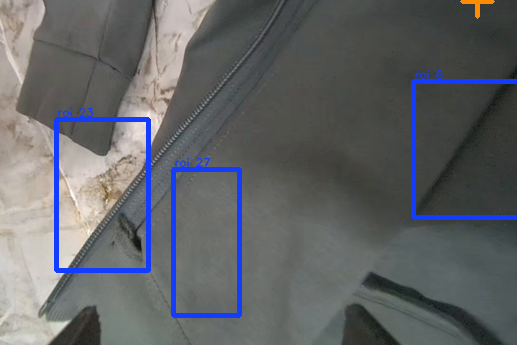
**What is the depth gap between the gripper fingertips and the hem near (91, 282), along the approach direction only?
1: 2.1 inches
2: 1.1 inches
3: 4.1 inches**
1

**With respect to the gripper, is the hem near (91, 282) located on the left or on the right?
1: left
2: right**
1

